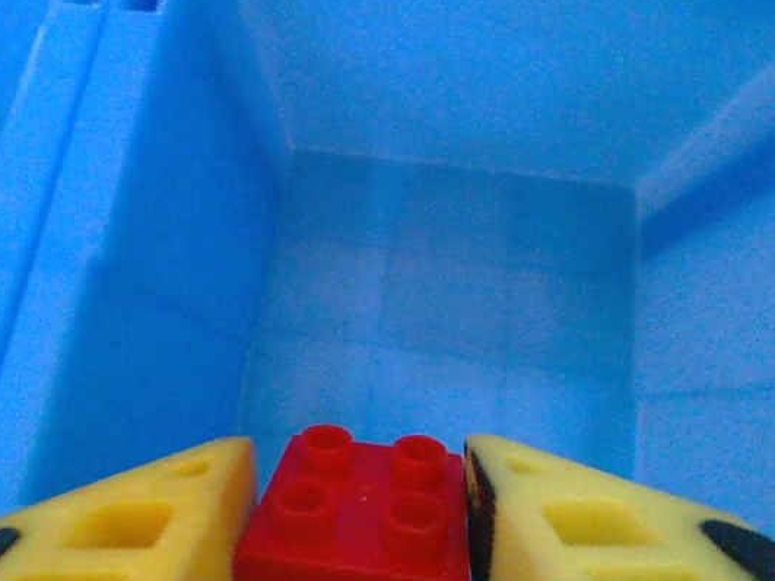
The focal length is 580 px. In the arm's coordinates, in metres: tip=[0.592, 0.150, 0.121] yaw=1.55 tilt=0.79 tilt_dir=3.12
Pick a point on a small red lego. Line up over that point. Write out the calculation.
Small red lego: pixel (358, 518)
Where the gripper would land: (357, 466)
Offset right in the picture ≈ 0.000 m
Offset up in the picture ≈ -0.007 m
Picture right, in the arm's axes = (cos(yaw), sin(yaw)) = (cos(1.55), sin(1.55)) = (0.021, 1.000)
Picture up, in the arm's axes = (-sin(yaw), cos(yaw)) = (-1.000, 0.021)
Move = offset right × picture right + offset up × picture up = 0.000 × (0.021, 1.000) + (-0.007) × (-1.000, 0.021) = (0.007, 0.000) m
New position = tip + move = (0.592, 0.150) + (0.007, 0.000) = (0.599, 0.150) m
Length of the move = √(0.007² + 0.000²) = 0.007 m
Lined up already (within 0.02 m)? 0.007 < 0.02, so yes
